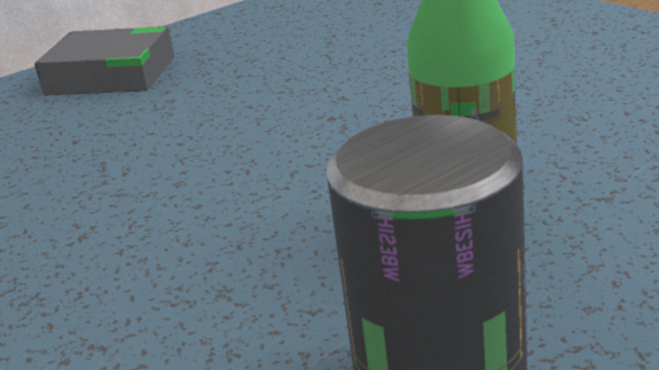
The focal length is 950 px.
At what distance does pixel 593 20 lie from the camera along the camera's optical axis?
2.547ft

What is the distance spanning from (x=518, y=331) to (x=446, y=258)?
5.8cm

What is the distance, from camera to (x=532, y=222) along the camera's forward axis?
1.668 ft

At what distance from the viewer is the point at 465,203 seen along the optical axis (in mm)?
324

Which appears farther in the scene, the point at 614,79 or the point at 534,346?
the point at 614,79

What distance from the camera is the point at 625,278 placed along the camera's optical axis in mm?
452

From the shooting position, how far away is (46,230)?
22.30 inches

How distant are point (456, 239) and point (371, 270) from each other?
0.035 m

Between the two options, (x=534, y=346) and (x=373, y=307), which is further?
(x=534, y=346)

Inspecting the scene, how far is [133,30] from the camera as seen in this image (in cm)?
79.5

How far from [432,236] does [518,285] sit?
0.052 meters

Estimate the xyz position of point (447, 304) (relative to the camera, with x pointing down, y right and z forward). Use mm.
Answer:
(43, 43, 342)

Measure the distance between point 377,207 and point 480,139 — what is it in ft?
0.184

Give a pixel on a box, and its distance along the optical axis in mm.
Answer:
(106, 61), 740 mm

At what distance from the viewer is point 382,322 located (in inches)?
13.96

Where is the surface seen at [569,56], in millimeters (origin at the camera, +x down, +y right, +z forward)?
(-98, 182, 712)

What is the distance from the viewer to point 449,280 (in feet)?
1.106

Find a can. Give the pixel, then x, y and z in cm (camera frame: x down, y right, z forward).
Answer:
(432,269), at (3.0, 3.7, 33.5)
